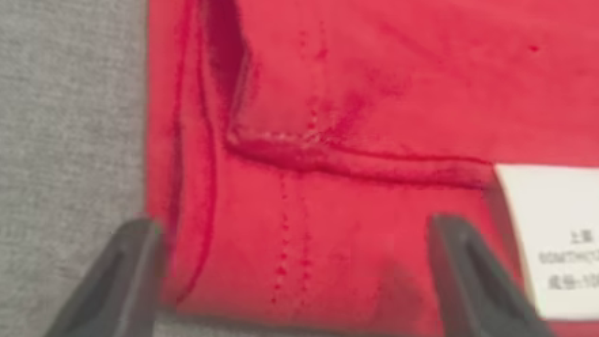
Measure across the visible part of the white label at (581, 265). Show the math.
True size ≈ 3.1 cm
Edge pixels: (556, 165), (596, 321)
Size in the image = √((596 − 556)² + (321 − 165)²) = 161 px
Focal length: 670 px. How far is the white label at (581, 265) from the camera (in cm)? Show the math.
Depth = focal length × true size ÷ size in the image = 670 × 3.1 ÷ 161 = 12.9 cm
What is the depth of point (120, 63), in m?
0.13
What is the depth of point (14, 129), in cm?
11.9
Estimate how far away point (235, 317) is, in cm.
11.4
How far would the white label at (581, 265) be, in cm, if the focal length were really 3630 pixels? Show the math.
Depth = focal length × true size ÷ size in the image = 3630 × 3.1 ÷ 161 = 69.9 cm
